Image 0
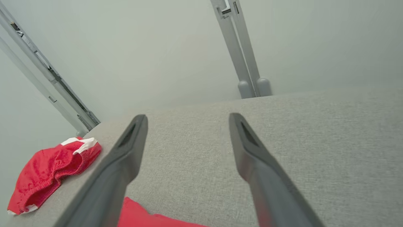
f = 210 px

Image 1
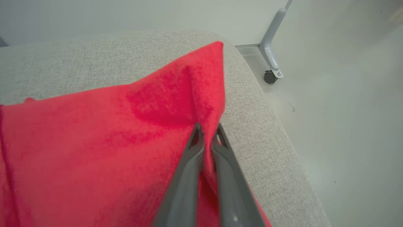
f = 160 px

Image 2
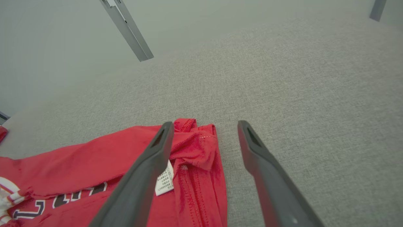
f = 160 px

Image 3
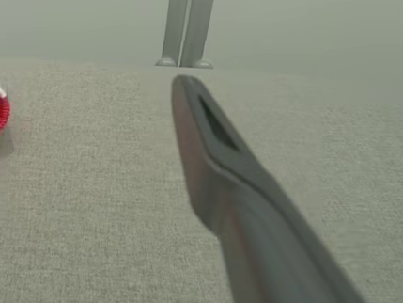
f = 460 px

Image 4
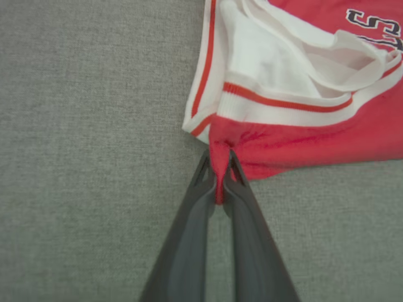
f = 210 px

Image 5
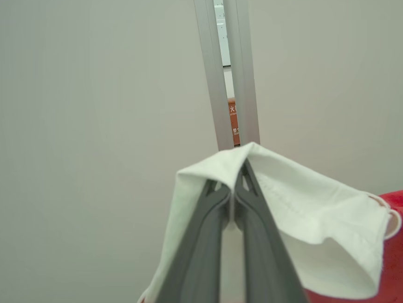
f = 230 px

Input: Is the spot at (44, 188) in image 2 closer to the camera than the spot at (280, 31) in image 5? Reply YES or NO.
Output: YES
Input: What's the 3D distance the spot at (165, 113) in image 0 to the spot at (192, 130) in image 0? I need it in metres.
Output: 0.142
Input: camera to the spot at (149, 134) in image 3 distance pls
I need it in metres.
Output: 0.385
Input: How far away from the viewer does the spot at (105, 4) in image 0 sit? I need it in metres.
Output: 0.724
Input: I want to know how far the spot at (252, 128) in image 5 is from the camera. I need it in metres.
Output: 0.420
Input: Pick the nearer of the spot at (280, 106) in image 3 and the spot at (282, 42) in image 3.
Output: spot at (280, 106) in image 3
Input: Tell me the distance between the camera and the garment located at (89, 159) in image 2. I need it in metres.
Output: 0.207
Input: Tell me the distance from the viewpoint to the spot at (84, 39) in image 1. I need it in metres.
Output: 0.223
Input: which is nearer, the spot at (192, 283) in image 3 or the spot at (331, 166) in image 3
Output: spot at (192, 283) in image 3
